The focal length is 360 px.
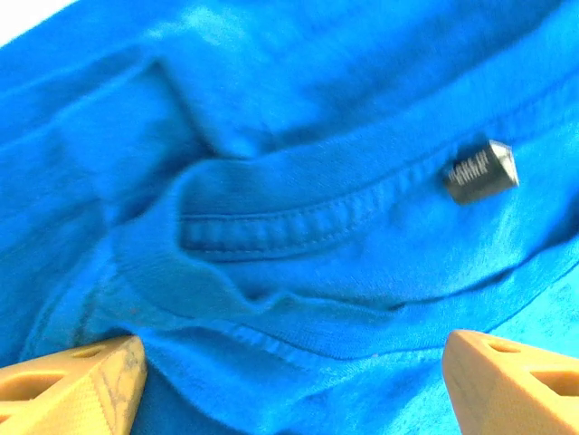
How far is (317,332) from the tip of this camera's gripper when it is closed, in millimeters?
11

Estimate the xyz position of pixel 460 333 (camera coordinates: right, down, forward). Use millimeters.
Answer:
(43, 28, 87)

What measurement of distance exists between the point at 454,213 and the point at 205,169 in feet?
0.250

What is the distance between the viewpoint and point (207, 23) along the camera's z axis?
0.078 m

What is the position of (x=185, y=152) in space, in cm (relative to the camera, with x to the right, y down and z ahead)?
(-2.4, -1.6, 8.5)

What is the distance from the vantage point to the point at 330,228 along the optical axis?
0.098m

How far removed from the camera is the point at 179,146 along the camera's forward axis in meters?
0.084

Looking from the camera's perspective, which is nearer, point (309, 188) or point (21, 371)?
point (21, 371)

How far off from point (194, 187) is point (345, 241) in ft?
0.143

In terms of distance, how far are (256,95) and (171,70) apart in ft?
0.067

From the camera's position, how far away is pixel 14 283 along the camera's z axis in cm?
7.8

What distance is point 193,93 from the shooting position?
81 mm

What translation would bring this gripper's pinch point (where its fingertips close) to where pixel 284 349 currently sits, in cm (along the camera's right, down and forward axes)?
(-0.2, 0.2, 0.6)

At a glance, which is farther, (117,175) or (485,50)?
(485,50)

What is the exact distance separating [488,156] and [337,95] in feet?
0.154

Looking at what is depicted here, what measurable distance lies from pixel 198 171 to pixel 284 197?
23mm

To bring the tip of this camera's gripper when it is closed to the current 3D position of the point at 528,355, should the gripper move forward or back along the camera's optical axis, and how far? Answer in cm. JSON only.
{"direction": "back", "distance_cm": 1.9}

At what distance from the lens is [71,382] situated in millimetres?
67

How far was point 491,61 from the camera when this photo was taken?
0.339 ft

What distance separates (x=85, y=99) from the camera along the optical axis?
0.241 feet

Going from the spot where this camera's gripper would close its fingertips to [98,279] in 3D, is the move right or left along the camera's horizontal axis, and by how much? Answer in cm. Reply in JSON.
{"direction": "left", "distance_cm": 4.5}

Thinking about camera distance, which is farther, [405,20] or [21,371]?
[405,20]

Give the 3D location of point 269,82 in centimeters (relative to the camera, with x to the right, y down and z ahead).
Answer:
(-0.4, -3.3, 8.8)

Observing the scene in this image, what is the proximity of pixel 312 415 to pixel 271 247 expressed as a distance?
0.058 meters

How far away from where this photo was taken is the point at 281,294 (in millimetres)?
96
